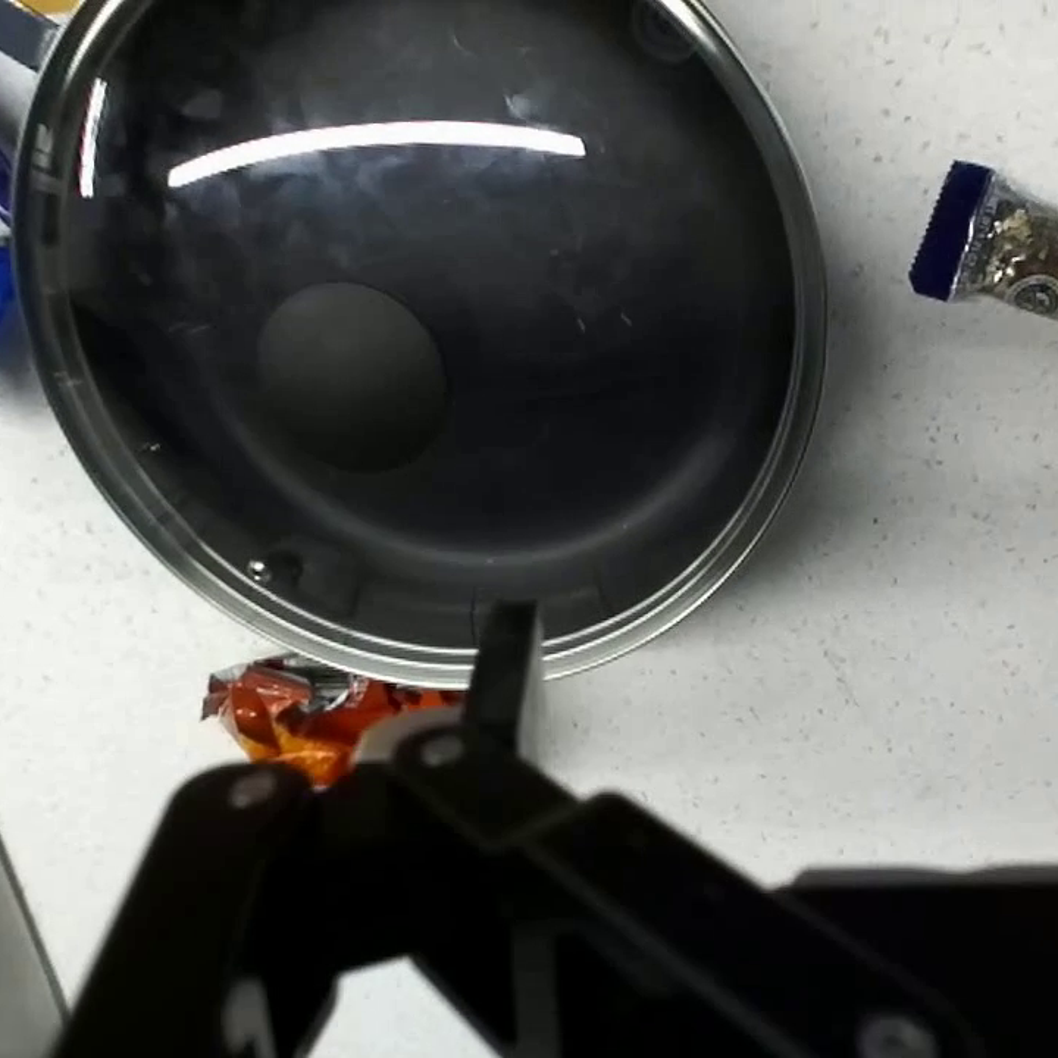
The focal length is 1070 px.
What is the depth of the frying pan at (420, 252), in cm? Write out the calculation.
True size ≈ 27.6 cm
Edge pixels: (33, 343), (823, 343)
Apparent size = 823 - 33 = 790 px
Depth = focal length × true size / apparent size = 1070 × 27.6 / 790 = 37.4 cm
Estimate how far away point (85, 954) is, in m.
0.604
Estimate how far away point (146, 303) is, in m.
0.406
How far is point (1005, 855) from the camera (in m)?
0.495
